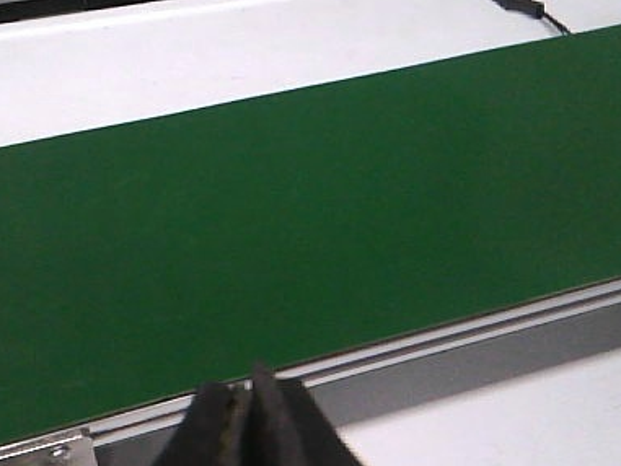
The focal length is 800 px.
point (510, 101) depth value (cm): 41.4
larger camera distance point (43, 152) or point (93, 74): point (93, 74)
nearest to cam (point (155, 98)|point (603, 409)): point (603, 409)
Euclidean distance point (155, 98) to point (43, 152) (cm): 13.8
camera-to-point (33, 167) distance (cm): 36.0
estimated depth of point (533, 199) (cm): 37.3
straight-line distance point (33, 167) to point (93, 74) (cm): 15.9
